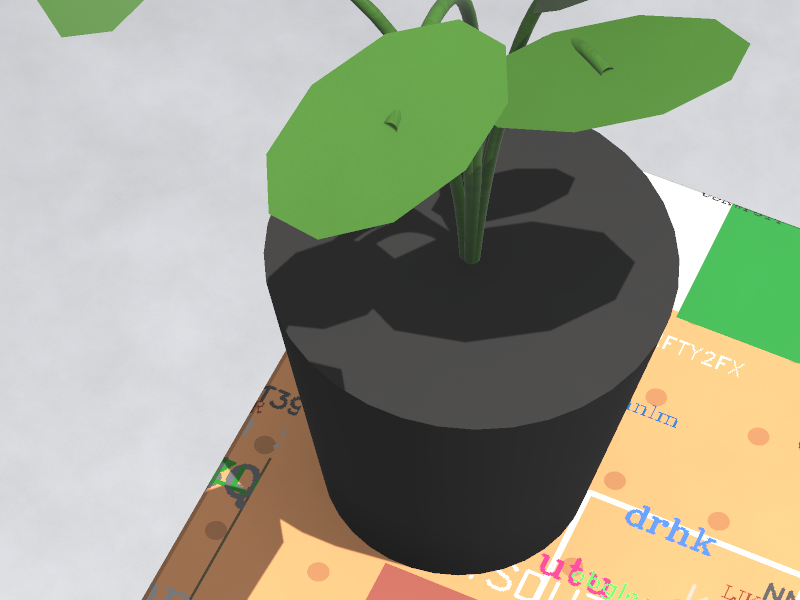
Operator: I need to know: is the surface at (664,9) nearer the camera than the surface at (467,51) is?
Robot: No.
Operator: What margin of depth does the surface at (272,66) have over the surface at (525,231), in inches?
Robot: Looks like 40.9 inches.
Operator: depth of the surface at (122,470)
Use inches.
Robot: Looks like 77.1 inches.
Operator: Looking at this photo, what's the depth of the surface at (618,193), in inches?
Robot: Somewhere near 43.5 inches.
